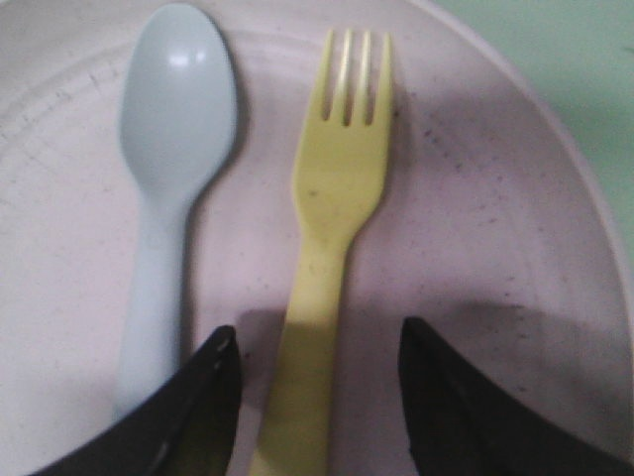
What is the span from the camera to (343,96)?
5.39 inches

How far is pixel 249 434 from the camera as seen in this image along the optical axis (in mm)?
130

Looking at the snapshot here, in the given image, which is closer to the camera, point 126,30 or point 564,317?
point 564,317

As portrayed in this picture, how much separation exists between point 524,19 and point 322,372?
0.394 feet

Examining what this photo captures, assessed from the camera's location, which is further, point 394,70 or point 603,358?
point 394,70

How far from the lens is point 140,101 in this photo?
0.140 metres

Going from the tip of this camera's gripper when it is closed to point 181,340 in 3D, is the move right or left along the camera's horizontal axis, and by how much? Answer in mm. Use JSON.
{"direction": "left", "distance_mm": 39}

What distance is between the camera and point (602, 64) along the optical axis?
0.146 meters

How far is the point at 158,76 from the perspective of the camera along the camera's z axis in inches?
5.56

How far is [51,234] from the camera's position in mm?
142

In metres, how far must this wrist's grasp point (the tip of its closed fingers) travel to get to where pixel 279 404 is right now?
0.017

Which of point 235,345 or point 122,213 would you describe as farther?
point 122,213

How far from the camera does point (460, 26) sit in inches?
4.83

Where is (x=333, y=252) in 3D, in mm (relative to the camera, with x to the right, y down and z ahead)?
(5, 7, 129)

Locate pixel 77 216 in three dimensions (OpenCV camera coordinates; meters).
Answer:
(-0.068, -0.003, 0.142)

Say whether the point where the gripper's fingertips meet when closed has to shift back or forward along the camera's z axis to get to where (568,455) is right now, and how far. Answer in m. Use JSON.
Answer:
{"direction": "back", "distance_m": 0.054}

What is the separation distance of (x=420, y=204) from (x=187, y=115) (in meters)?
0.072

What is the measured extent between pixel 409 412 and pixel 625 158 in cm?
9.9

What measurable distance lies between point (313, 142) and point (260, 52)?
0.035 metres

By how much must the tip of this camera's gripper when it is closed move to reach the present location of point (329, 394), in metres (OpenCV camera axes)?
(0.001, 0.011, 0.008)

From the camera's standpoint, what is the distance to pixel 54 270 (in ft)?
0.460

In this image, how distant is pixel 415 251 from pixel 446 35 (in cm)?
5.8

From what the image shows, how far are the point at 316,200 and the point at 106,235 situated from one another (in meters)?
0.062

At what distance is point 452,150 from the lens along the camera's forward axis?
5.48 inches

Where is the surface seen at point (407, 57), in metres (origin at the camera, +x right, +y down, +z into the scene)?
(0.026, -0.046, 0.134)
